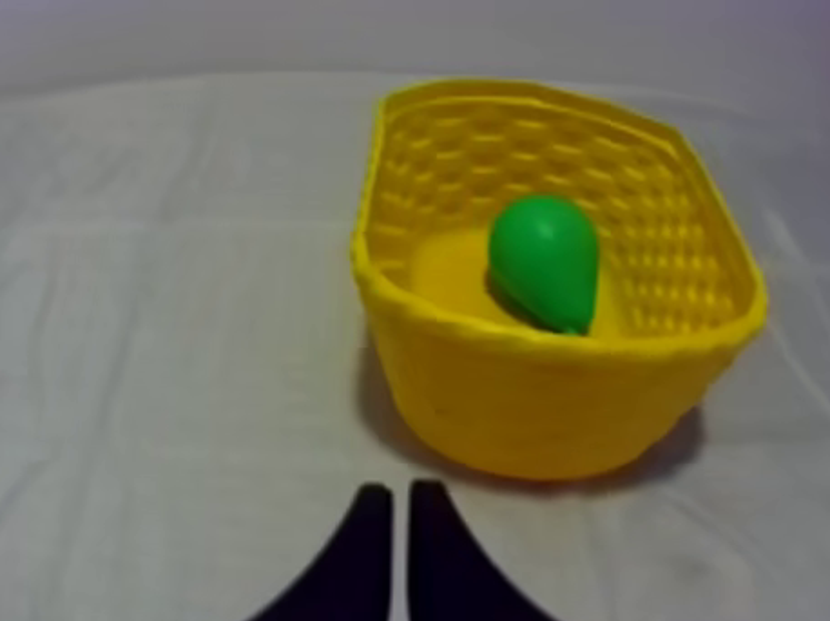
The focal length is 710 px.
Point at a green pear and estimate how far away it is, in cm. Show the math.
Position in the image: (544, 239)
Opposite edges: (490, 265), (597, 265)
Span in pixels = 597 - 490 = 107 px
Real span: about 6.1 cm
Depth = focal length * real span / span in pixels = 710 * 6.1 / 107 = 40.5 cm
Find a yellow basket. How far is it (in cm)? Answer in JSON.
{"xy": [540, 404], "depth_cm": 27.6}
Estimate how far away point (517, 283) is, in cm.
39.0
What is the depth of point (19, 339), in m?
0.34
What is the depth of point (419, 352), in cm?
27.1
